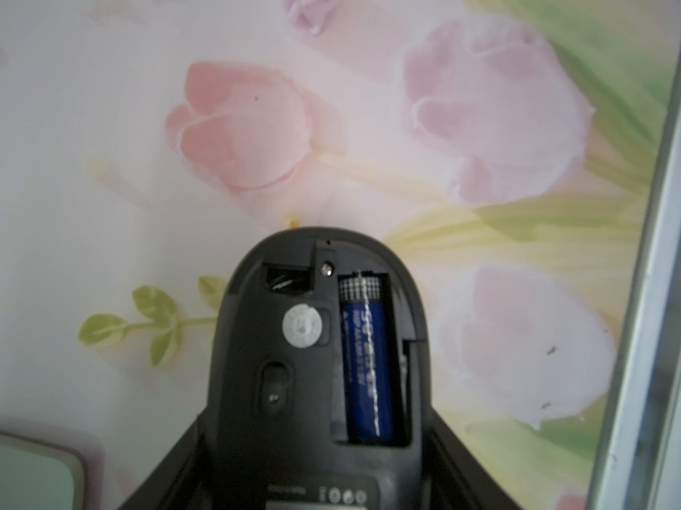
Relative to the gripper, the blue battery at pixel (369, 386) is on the right.
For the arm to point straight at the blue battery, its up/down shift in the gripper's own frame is 27 millimetres up.
